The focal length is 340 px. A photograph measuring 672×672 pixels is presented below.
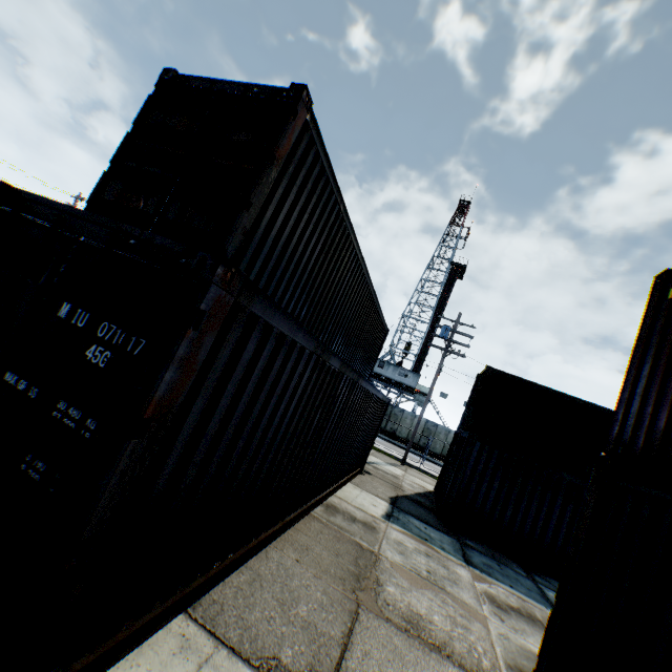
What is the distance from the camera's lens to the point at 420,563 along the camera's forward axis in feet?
22.4

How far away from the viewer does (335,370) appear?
5.27 m

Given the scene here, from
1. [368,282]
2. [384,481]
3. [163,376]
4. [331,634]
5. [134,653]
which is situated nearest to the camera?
[163,376]

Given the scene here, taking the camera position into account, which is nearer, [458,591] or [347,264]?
[458,591]

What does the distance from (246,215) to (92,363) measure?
8.93 feet

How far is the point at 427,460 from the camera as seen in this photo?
3166 centimetres

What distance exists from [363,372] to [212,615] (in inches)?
439

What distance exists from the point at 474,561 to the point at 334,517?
4.03 m

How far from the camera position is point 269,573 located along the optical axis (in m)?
4.39

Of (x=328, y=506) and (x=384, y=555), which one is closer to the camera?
(x=384, y=555)

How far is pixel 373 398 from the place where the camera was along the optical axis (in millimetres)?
9547

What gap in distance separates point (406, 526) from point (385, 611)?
175 inches

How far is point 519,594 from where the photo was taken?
7.47 metres

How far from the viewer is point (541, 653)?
407 centimetres

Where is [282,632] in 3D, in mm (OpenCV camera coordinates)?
(-556, 3109, 3521)

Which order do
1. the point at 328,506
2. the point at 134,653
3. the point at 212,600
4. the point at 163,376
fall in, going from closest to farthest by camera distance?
1. the point at 163,376
2. the point at 134,653
3. the point at 212,600
4. the point at 328,506

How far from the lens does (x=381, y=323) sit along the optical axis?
14.1m

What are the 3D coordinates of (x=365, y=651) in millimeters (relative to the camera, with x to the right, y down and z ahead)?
(336, 3538, 3768)

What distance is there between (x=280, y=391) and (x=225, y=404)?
100 cm

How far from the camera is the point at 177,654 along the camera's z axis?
2.81 metres

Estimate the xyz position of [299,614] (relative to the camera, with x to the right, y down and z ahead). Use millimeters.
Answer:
(-419, 3226, 3889)

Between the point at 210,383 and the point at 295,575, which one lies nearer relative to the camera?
the point at 210,383

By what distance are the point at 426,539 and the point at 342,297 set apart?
6.48m
